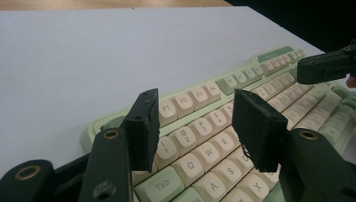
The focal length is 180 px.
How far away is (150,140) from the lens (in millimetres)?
78

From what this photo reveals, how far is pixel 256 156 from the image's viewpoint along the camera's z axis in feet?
0.259

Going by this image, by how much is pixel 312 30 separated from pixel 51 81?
0.665 meters

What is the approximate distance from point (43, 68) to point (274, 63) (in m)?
0.281

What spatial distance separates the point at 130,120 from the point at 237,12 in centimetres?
52.0

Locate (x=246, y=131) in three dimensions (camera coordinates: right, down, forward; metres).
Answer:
(0.033, 0.015, 0.089)

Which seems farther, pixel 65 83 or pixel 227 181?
pixel 65 83

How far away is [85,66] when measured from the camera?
0.207m

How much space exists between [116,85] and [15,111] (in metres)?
0.087

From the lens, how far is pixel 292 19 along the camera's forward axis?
576mm

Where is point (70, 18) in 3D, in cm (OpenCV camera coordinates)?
(-15.8, -12.1, 26.5)

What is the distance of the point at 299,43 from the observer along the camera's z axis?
1.504 ft

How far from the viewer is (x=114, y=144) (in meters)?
0.065

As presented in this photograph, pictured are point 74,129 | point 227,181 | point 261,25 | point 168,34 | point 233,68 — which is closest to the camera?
point 227,181

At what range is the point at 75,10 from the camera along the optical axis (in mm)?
283

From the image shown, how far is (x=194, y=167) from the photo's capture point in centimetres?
12.3

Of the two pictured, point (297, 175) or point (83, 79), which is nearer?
point (297, 175)

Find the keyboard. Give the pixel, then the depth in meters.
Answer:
(218, 122), 0.153 meters
